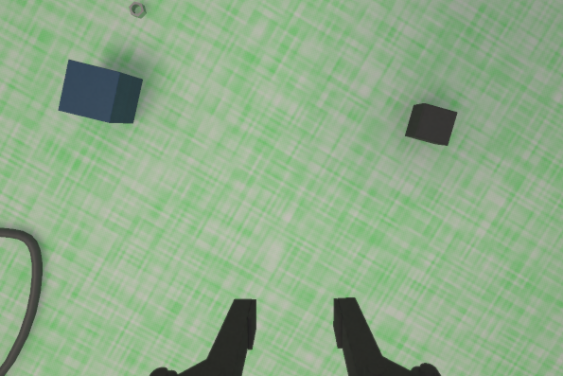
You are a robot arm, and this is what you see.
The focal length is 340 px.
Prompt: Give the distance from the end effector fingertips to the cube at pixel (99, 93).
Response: 18.3 centimeters

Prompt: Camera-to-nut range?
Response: 25.2 centimeters

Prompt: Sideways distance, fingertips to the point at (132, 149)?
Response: 12.2 centimeters to the left

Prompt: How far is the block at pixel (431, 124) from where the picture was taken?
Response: 23.9 centimeters

